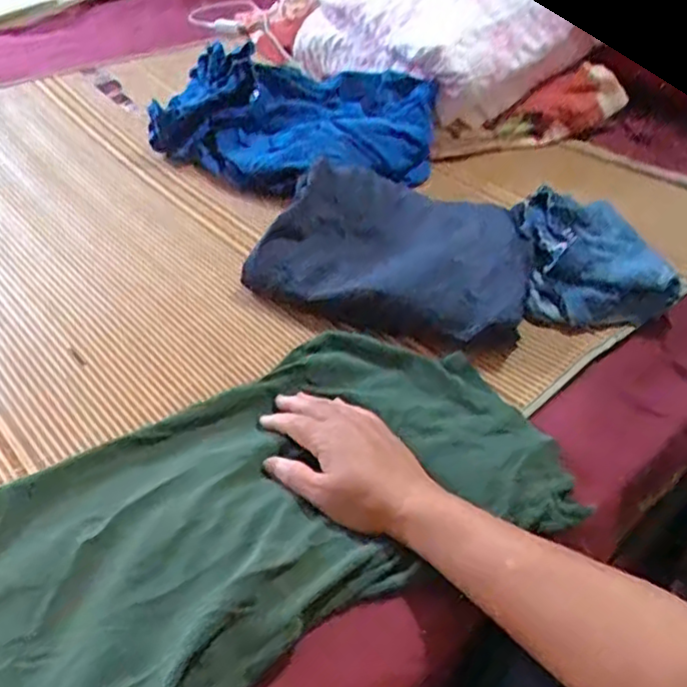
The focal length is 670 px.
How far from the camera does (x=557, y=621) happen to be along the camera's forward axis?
40.4 centimetres

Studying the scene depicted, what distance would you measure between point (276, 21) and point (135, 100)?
1.224ft

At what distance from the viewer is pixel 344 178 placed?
794 mm

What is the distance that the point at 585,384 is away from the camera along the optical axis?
636 millimetres

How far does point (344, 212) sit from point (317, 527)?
0.400 metres

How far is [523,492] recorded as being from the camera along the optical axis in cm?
52.9

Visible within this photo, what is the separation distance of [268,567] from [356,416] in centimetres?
15.3

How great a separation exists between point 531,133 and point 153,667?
3.063ft

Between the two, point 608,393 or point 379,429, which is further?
point 608,393

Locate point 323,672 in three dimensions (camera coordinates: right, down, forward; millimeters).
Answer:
(-12, 206, 420)

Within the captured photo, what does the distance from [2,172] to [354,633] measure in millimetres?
785

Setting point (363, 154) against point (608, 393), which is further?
point (363, 154)

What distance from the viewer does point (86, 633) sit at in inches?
16.24

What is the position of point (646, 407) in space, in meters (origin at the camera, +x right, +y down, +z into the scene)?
(0.289, 0.061, 0.640)

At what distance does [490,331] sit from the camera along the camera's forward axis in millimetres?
665

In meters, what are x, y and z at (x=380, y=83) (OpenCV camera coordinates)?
(0.055, -0.388, 1.000)

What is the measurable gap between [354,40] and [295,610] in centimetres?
93.7

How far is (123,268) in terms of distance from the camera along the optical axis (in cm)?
76.6

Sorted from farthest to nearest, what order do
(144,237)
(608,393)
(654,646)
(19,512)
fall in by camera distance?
(144,237)
(608,393)
(19,512)
(654,646)

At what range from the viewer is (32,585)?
1.413ft

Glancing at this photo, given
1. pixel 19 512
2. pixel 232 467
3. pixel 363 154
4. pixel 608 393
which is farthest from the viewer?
pixel 363 154

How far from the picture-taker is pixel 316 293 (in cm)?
69.5

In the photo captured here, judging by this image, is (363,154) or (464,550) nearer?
(464,550)
